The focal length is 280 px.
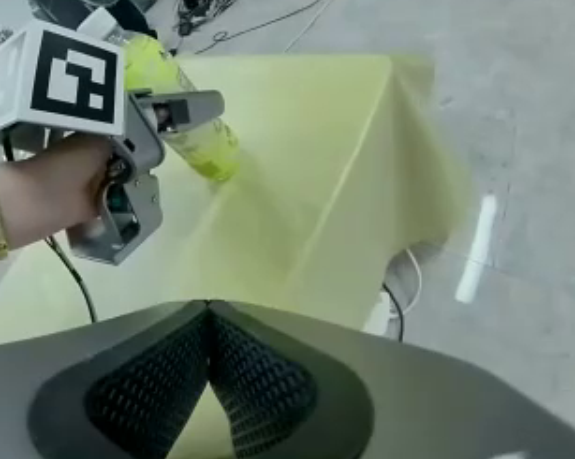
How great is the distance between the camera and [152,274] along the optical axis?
0.30 meters

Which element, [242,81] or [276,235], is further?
[242,81]

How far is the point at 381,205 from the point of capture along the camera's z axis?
0.37 meters

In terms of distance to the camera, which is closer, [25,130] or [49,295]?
[25,130]

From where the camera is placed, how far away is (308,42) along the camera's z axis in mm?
1031

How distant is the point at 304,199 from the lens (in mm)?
281

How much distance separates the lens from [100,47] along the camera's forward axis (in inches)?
4.77

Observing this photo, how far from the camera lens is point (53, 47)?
97 mm

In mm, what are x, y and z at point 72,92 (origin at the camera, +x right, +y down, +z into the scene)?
(-115, -71, 111)

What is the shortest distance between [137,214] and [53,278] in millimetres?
310

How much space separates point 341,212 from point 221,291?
0.14m

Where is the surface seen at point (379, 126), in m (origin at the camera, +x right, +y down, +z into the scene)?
(0.106, -0.109, 0.305)

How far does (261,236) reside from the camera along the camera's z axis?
0.28 m

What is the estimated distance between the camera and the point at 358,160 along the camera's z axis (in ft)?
0.94

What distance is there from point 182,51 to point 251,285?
1.70 metres

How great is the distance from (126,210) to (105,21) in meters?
0.15

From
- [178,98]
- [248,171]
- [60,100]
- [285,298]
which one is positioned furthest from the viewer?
[248,171]

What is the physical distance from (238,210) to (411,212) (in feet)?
0.97

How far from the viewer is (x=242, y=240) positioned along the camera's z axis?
0.933 feet

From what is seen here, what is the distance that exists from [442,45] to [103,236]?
3.579ft

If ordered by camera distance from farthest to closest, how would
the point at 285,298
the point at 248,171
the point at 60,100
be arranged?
1. the point at 248,171
2. the point at 285,298
3. the point at 60,100

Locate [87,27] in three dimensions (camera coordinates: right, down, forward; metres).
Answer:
(-0.149, -0.152, 0.143)

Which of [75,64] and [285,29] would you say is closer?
[75,64]
